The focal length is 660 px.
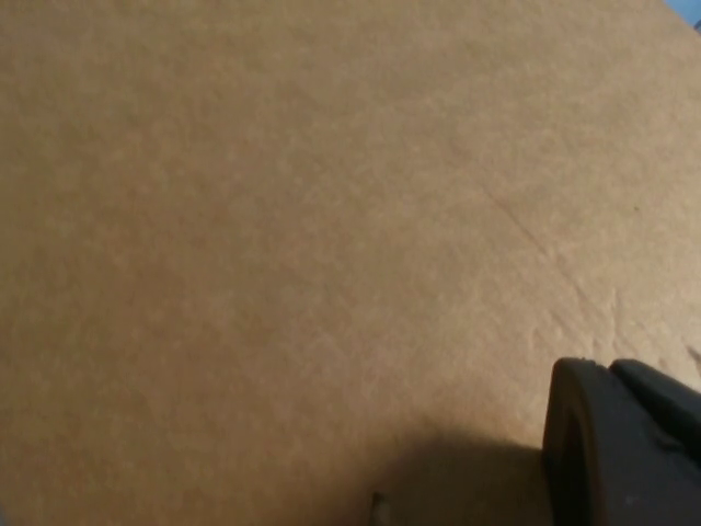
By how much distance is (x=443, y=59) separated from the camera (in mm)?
188

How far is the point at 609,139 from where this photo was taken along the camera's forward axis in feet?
0.638

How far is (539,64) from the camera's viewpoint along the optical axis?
20.5 centimetres

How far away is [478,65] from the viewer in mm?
192

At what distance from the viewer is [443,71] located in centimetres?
18.5

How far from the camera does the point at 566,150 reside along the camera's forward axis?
184 mm
